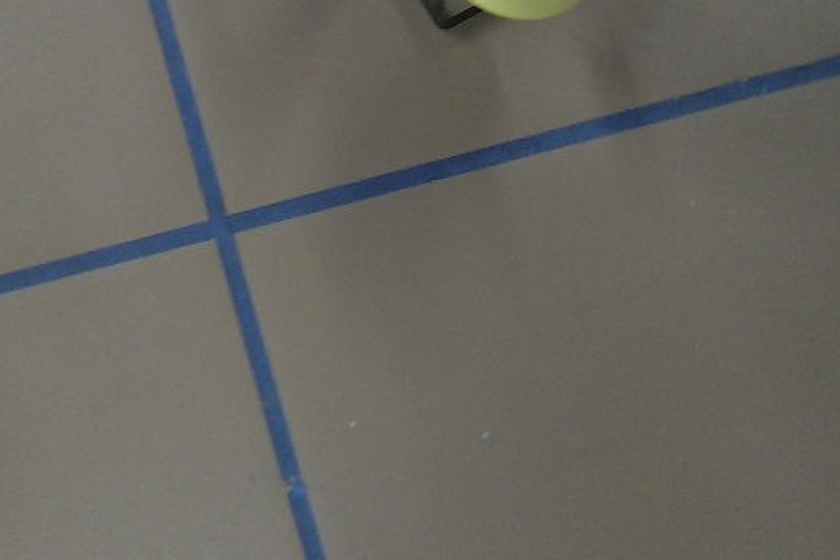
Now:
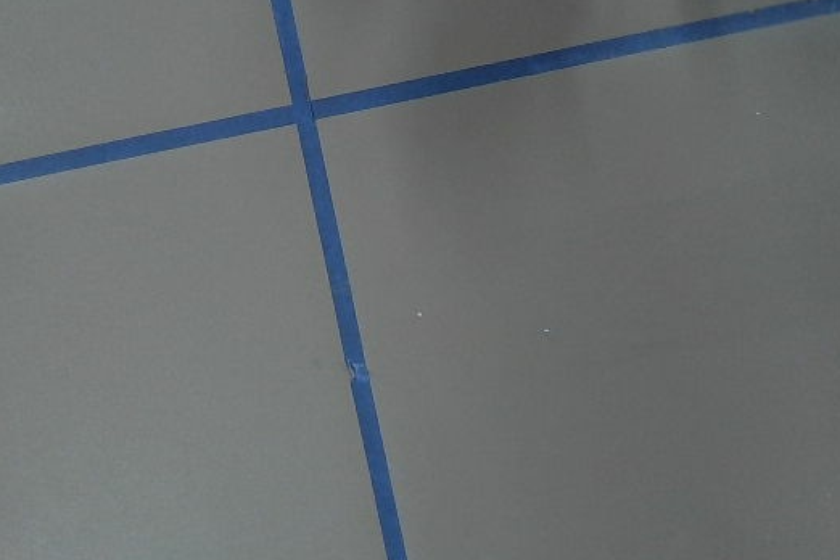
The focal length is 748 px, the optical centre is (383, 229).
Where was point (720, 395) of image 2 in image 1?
[666, 498]
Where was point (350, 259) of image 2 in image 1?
[275, 374]
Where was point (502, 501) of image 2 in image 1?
out of view
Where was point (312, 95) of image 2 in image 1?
[229, 210]
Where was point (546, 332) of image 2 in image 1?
[479, 440]
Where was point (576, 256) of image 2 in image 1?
[507, 360]
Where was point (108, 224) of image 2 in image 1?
[34, 349]
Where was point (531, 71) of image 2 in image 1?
[449, 173]
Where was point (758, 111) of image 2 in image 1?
[688, 201]
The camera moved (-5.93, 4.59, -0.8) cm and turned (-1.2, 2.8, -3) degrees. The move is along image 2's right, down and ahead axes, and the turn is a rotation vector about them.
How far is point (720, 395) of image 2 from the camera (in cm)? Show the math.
Same point in image 1: (666, 498)
Lens distortion: small
Corrected for the turn = (666, 498) rotated by (1.2, -2.8, 3) degrees = (609, 489)
Shift in x = 609 - 720 = -111 px
Pixels from centre = 609 - 383 = 226 px
Depth = (focal length × move right - pixels from centre × move ahead) / shift = (748 × (-5.93) - 226 × (-0.8)) / (-111) = (-4435.64 - (-180.8)) / (-111) = -4254.84 / (-111) = 38.3 cm
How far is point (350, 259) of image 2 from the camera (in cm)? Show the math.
Same point in image 1: (275, 374)
Lens distortion: small
Corrected for the turn = (275, 374) rotated by (1.2, -2.8, 3) degrees = (231, 352)
Shift in x = 231 - 350 = -119 px
Pixels from centre = 231 - 383 = -152 px
Depth = (focal length × move right - pixels from centre × move ahead) / shift = (748 × (-5.93) - (-152) × (-0.8)) / (-119) = (-4435.64 - 121.6) / (-119) = -4557.24 / (-119) = 38.3 cm
